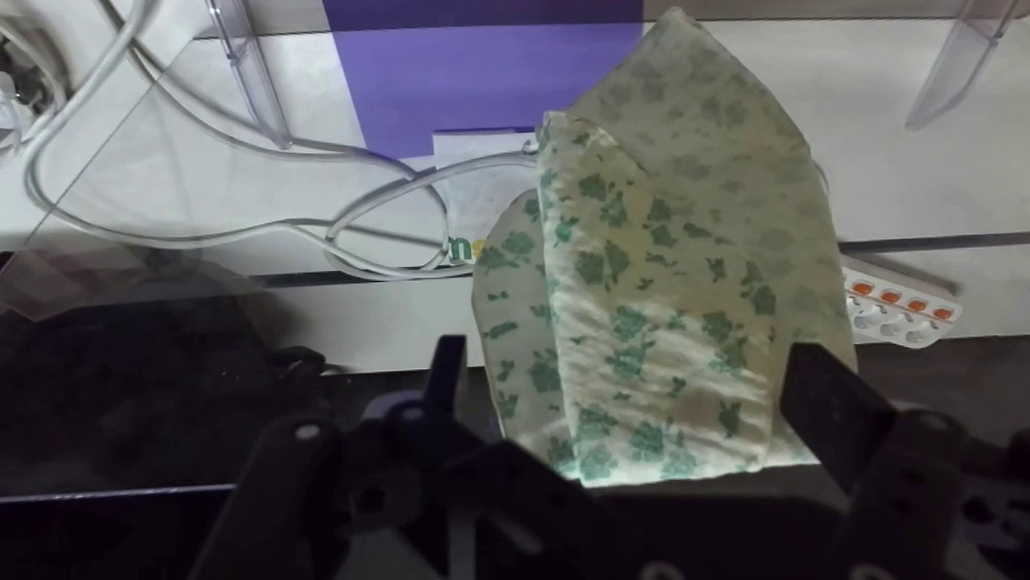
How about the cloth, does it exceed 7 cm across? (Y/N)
Y
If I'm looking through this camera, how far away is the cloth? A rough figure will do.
Around 24 cm.
